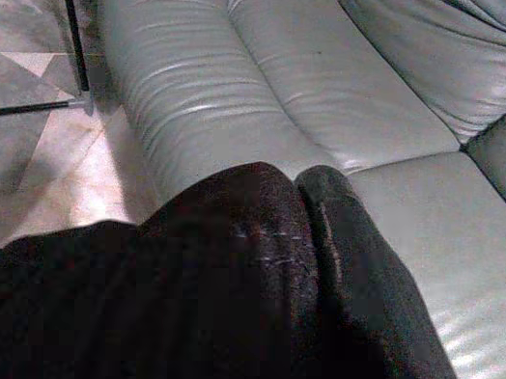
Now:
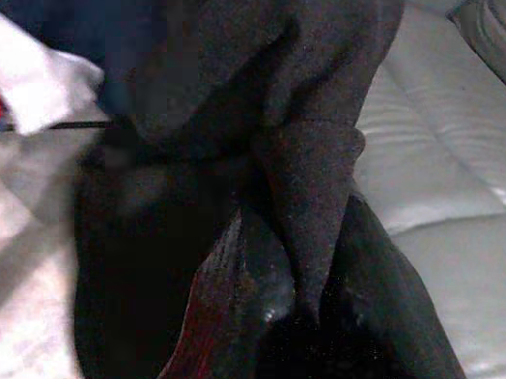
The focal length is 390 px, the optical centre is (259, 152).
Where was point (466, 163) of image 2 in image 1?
[308, 130]
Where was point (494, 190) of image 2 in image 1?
[333, 155]
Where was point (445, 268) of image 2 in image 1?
hidden
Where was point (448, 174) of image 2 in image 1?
[282, 143]
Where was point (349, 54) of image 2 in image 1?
moved
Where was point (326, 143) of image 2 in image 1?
moved
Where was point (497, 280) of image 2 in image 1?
hidden
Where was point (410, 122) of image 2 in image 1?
[251, 94]
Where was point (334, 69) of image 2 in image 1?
moved
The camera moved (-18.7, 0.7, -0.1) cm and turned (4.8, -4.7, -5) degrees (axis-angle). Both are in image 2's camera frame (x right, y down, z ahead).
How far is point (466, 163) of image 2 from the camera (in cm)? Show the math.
In image 1: (308, 130)
Lens distortion: small
Without the rotation = (308, 130) rotated by (-4.8, 4.7, 5) degrees = (341, 168)
Disparity in x = 341 - 466 = -125 px
Pixels from centre = 341 - 259 = 82 px
Depth = (focal length * move right - pixels from centre * move ahead) / disparity = (390 * (-18.7) - 82 * (-0.1)) / (-125) = (-7293 - (-8.2)) / (-125) = -7284.8 / (-125) = 58.3 cm
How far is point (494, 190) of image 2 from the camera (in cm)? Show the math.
In image 1: (333, 155)
Lens distortion: small
Without the rotation = (333, 155) rotated by (-4.8, 4.7, 5) degrees = (365, 196)
Disparity in x = 365 - 494 = -129 px
Pixels from centre = 365 - 259 = 106 px
Depth = (focal length * move right - pixels from centre * move ahead) / disparity = (390 * (-18.7) - 106 * (-0.1)) / (-129) = (-7293 - (-10.6)) / (-129) = -7282.4 / (-129) = 56.5 cm
